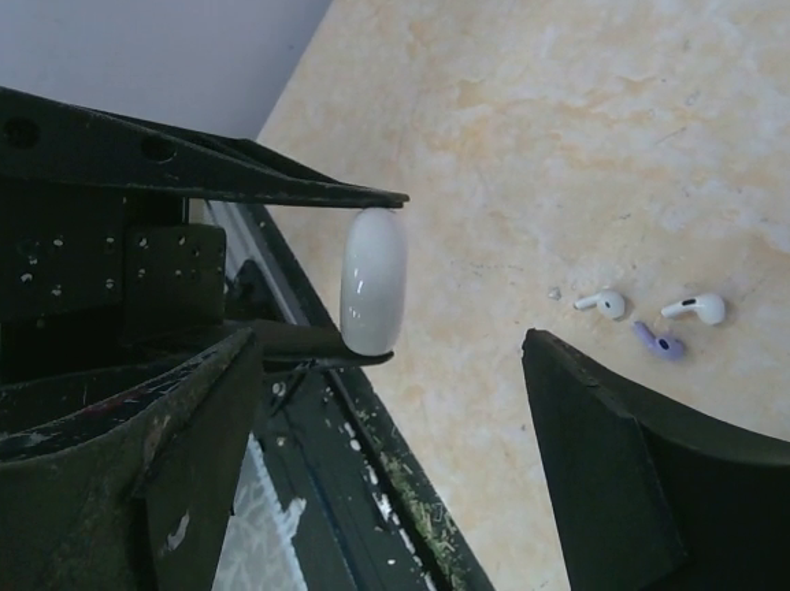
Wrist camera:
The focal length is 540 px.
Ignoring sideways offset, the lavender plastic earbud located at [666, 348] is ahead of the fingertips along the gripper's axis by 7.1 cm.
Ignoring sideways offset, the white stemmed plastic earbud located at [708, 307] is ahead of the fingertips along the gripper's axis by 8.3 cm.
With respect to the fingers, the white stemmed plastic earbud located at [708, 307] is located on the right.
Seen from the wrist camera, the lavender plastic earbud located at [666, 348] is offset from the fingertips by 14.2 cm right.
